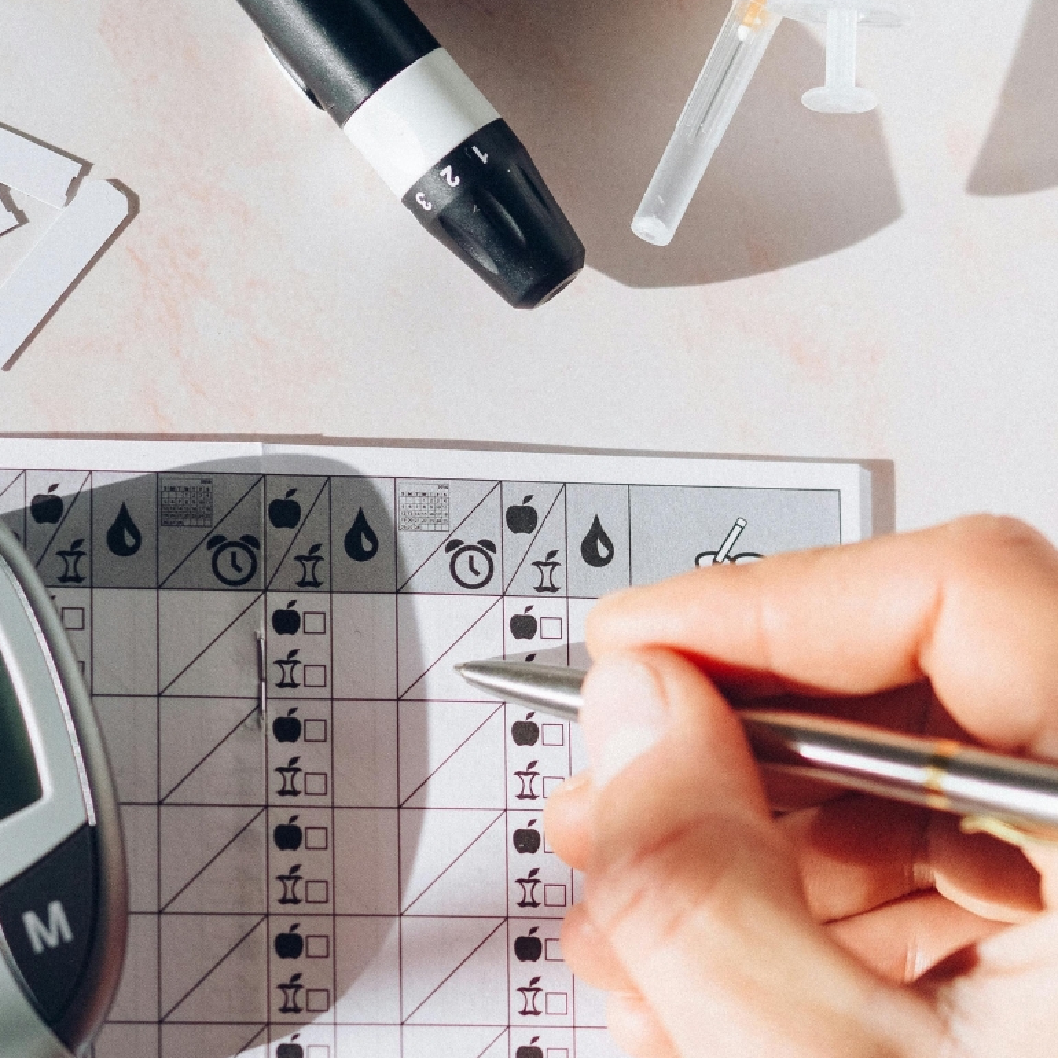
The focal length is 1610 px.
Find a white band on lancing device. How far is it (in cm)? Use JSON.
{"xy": [418, 120], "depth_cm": 20.8}
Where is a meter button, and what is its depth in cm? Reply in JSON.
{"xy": [51, 924], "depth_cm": 19.7}
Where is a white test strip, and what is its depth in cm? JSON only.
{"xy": [47, 272], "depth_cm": 22.3}
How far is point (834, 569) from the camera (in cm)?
19.9
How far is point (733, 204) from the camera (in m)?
0.23
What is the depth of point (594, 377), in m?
0.23
